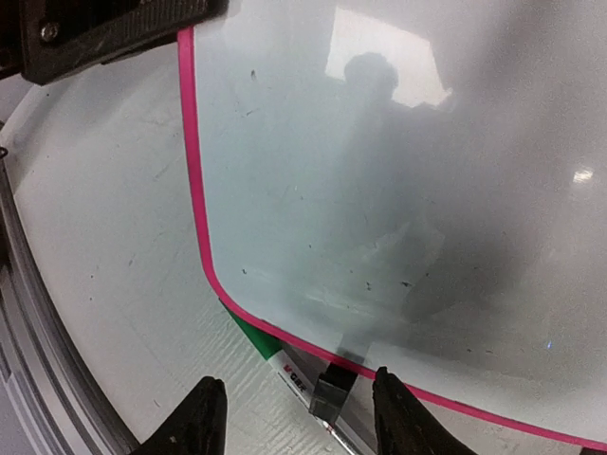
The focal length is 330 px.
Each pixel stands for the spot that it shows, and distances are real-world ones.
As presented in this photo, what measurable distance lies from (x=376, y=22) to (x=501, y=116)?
0.035 meters

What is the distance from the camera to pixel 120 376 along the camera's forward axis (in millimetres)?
178

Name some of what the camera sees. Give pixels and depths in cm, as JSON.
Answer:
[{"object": "green-capped marker", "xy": [259, 339], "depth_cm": 15.8}]

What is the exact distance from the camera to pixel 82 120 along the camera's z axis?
0.865 ft

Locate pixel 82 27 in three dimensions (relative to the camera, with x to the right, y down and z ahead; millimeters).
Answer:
(-74, -70, 81)

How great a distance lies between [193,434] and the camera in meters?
0.067

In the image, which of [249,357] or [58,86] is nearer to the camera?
[249,357]

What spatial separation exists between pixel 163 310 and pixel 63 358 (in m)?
0.103

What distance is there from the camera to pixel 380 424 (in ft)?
0.283

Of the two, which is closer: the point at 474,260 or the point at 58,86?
the point at 474,260

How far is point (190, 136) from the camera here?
3.75 inches

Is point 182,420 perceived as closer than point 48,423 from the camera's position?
Yes

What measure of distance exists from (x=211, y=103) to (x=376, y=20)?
0.163ft

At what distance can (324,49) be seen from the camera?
6.6 cm

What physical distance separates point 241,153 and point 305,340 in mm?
84

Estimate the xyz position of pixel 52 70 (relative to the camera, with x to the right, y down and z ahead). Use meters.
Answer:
(-0.082, -0.053, 0.079)

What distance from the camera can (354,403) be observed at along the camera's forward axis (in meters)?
0.145

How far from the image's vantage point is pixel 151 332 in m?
0.182
